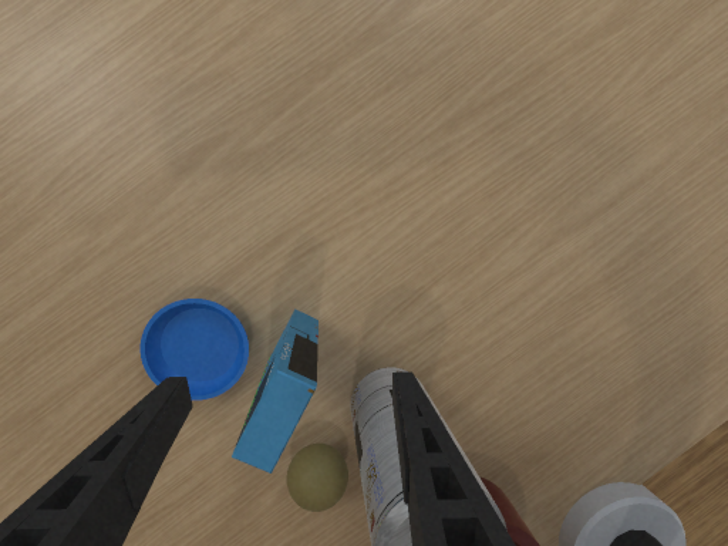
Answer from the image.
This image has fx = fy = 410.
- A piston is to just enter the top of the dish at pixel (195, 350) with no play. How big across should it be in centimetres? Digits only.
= 5.9
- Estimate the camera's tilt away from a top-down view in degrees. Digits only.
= 9
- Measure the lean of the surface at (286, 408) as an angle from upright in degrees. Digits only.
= 90
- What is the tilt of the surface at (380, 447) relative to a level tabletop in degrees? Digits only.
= 90
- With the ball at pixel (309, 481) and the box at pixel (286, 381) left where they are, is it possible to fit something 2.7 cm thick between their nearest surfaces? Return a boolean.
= True
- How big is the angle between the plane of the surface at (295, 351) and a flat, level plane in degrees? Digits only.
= 90
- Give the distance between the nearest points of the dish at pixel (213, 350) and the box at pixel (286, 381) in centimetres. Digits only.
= 1.2
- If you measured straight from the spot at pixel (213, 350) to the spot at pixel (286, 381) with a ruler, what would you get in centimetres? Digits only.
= 12.6
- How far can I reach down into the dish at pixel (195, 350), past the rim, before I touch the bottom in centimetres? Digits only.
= 1.0
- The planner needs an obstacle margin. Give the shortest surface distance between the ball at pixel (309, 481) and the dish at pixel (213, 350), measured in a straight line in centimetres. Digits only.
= 6.0
